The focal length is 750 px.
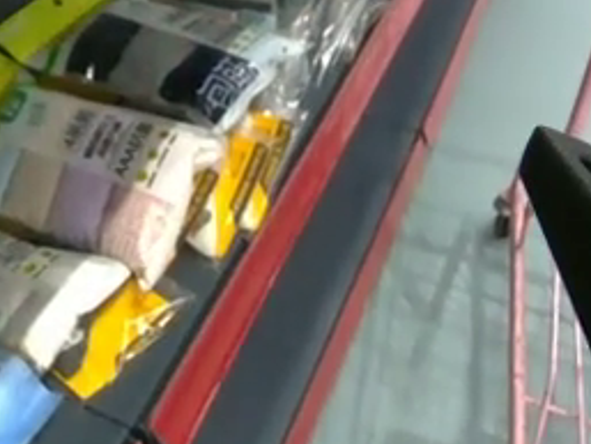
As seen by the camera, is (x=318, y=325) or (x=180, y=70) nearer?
(x=180, y=70)

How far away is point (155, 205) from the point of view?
55.6 cm

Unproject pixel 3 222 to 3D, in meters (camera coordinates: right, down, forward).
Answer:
(-0.232, 0.001, 0.585)

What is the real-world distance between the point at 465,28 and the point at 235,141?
3.392ft

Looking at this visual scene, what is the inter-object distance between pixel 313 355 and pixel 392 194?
32.2cm

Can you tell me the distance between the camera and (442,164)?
1446 mm

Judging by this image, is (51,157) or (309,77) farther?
(309,77)

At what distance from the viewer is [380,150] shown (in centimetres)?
126.9

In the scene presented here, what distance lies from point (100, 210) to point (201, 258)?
3.55 inches

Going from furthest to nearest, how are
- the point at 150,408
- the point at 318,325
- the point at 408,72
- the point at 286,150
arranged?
the point at 408,72
the point at 318,325
the point at 286,150
the point at 150,408

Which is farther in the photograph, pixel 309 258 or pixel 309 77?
pixel 309 258

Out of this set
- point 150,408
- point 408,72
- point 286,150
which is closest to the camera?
point 150,408

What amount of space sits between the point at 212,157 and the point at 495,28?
1339 mm

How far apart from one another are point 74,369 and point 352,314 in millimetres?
608

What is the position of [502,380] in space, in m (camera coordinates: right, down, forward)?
(0.295, 0.229, 1.174)

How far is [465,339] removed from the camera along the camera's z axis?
3.976 feet

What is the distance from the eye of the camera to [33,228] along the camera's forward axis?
574mm

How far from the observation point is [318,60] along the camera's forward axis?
76.9 centimetres

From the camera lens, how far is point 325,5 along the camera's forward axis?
31.13 inches

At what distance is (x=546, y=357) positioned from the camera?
119.6 centimetres

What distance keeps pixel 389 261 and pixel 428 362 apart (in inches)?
7.34

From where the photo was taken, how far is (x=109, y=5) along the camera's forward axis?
67.3cm

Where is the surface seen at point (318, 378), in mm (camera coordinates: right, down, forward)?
(27, 200, 1007)
